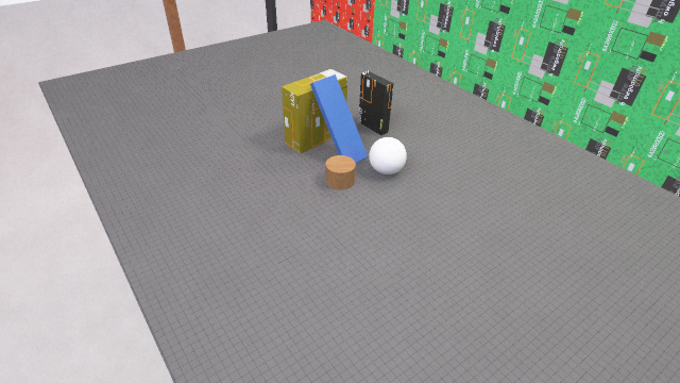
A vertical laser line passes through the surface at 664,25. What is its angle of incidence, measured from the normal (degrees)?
90
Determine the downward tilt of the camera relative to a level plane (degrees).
39
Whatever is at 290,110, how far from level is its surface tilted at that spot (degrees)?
90
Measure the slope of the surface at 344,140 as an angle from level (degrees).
54
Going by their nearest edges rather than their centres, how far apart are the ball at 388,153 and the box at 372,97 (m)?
0.074
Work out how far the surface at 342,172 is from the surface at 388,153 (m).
0.074
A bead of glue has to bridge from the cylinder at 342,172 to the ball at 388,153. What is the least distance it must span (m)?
0.026
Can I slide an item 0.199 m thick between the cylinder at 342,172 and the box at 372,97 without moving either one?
no
